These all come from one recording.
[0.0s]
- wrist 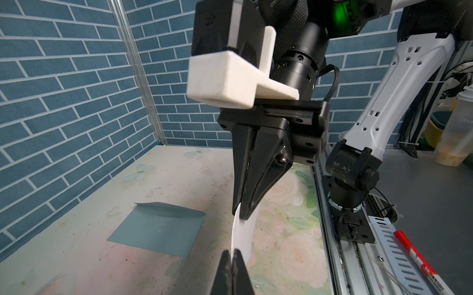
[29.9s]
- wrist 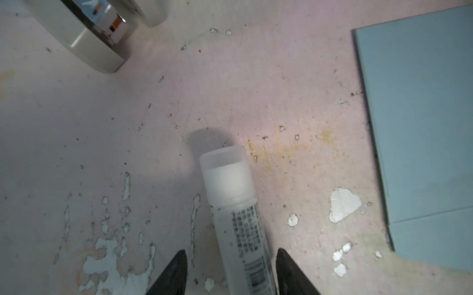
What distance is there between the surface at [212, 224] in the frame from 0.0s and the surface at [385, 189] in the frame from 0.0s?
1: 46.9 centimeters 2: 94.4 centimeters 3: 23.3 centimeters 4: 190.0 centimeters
1
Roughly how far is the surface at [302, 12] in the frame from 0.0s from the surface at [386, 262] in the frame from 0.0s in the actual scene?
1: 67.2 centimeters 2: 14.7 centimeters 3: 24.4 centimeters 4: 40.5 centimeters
4
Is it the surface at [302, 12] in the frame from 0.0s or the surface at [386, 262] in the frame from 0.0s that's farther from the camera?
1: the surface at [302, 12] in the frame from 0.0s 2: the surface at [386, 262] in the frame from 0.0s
2
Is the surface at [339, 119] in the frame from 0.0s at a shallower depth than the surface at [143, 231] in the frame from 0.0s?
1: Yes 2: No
2
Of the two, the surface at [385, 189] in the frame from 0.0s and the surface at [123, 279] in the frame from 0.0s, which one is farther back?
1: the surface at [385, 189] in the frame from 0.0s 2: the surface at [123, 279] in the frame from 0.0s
1
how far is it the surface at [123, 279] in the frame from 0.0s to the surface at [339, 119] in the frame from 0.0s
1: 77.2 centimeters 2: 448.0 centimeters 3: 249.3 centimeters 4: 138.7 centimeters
1
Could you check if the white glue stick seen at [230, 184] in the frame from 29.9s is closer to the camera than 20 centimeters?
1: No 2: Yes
2
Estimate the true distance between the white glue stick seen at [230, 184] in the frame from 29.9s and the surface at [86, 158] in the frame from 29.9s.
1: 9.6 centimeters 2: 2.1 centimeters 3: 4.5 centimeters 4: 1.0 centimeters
1
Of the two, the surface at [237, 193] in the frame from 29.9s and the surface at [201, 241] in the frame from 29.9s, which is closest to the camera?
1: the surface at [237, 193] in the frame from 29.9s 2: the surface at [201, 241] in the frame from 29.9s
1
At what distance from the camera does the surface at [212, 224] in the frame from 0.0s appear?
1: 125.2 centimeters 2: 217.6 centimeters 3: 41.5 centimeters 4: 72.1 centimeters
3
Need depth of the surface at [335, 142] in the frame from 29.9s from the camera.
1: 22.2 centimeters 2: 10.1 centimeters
2
